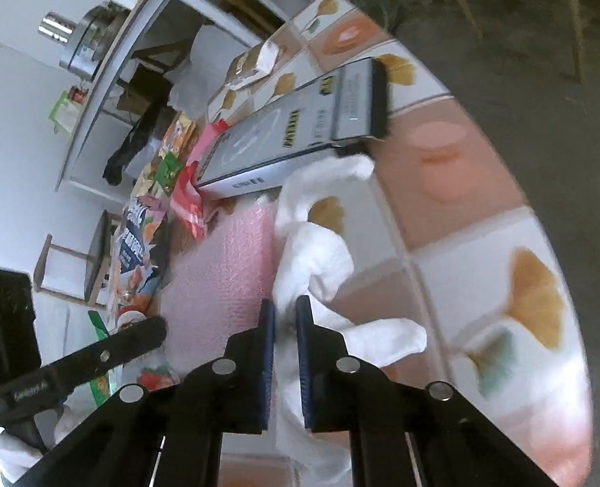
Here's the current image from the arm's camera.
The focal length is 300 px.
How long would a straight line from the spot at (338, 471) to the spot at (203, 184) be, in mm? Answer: 261 millimeters.
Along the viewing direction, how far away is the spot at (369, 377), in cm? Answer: 7.0 centimeters.
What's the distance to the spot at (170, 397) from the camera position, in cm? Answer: 7.1 centimeters.
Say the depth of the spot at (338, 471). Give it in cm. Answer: 12.1 centimeters.
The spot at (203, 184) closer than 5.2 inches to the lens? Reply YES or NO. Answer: NO.
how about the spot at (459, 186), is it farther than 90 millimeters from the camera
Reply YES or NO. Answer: YES.
